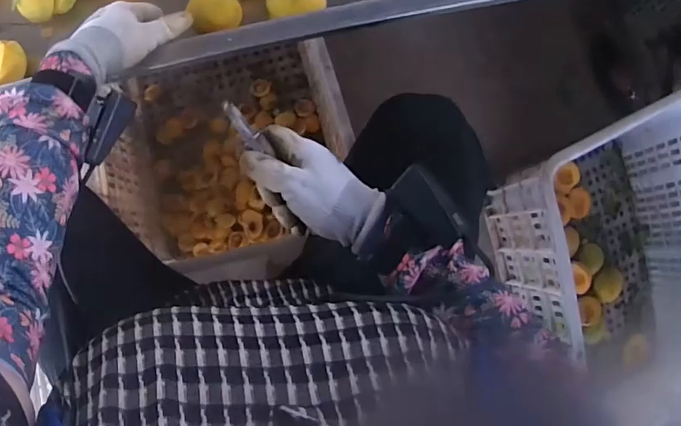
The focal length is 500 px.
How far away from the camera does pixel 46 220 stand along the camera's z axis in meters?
0.318

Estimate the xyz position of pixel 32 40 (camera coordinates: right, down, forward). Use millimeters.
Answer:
(-371, -206, 490)

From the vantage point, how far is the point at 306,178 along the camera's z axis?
1.324ft

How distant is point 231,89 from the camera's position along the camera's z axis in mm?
871

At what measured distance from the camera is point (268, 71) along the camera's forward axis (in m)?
0.872

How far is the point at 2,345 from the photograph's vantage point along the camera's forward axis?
0.793ft

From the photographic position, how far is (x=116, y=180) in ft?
2.224

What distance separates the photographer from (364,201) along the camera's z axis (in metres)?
0.416

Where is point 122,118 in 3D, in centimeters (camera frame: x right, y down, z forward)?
(-19.5, -8.3, 40.8)

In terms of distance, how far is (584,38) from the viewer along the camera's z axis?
3.132 feet

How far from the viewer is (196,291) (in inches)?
19.48

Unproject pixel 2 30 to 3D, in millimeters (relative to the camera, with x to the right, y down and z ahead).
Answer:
(-414, -221, 477)
